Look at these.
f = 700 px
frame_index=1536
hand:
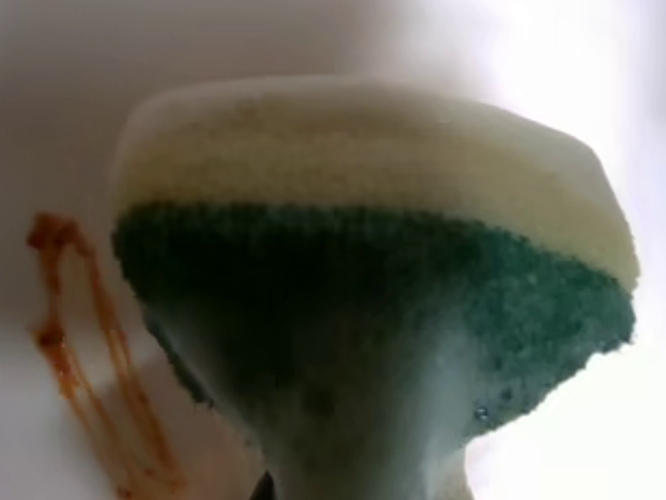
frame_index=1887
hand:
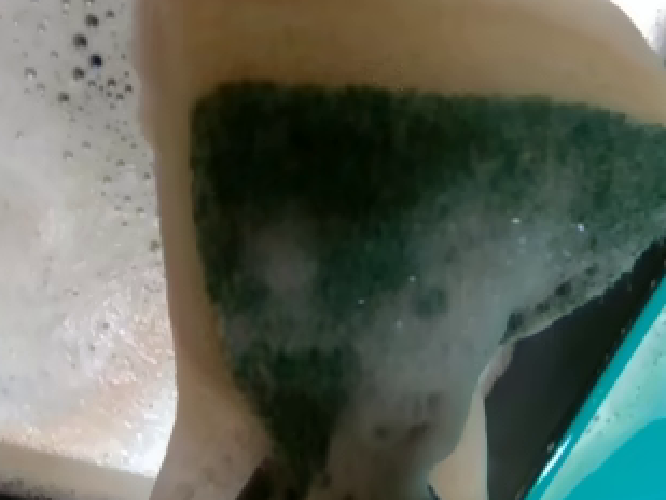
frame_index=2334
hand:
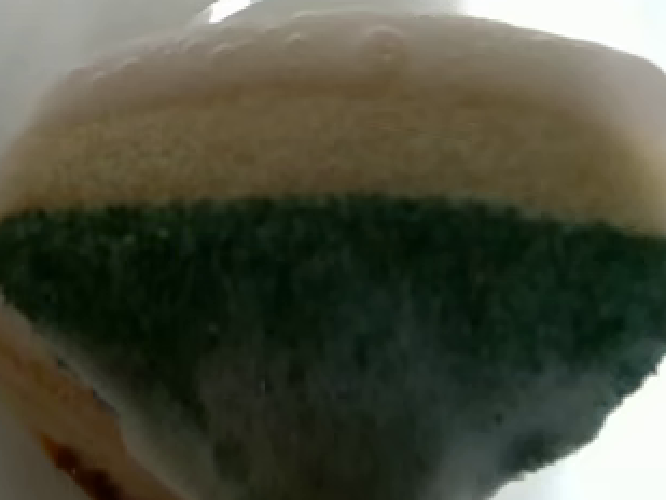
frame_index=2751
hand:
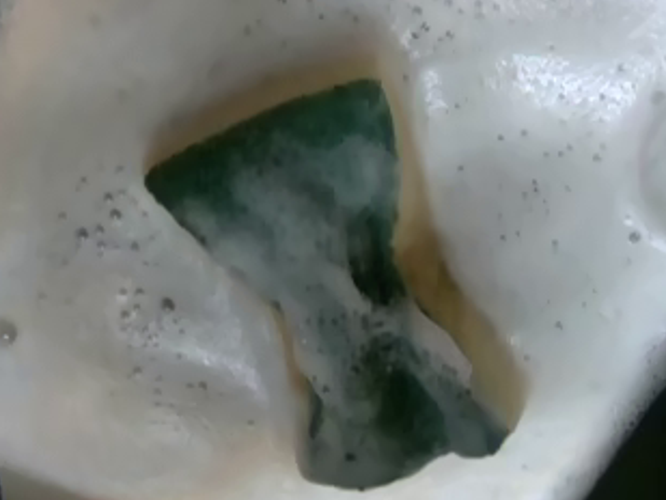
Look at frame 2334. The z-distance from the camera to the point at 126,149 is 6 centimetres.
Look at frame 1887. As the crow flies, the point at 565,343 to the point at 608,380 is 2 centimetres.
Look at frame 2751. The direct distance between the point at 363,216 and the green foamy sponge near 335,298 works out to 2 centimetres.
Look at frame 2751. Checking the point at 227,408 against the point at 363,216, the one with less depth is the point at 363,216.
